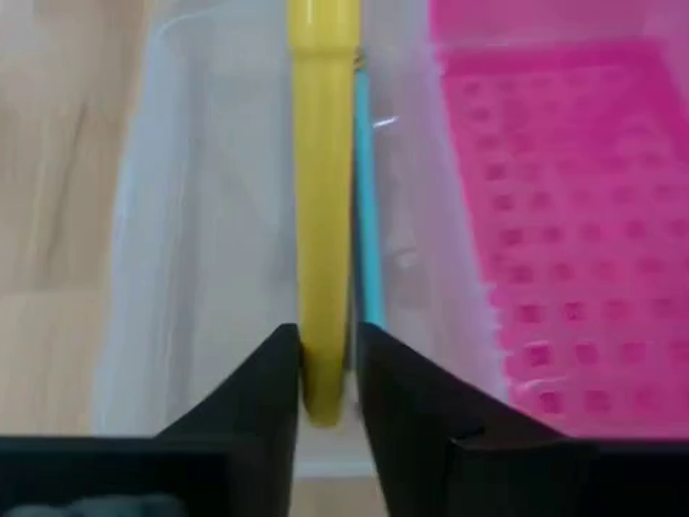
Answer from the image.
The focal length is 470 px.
Going 4 cm along the direction the fingers point: short of the blue pen near <362, 187> still? Reply YES or NO. Answer: YES
So if I just push forward from here, do I pass within 4 cm of the blue pen near <362, 187>? Reply YES or NO. Answer: YES
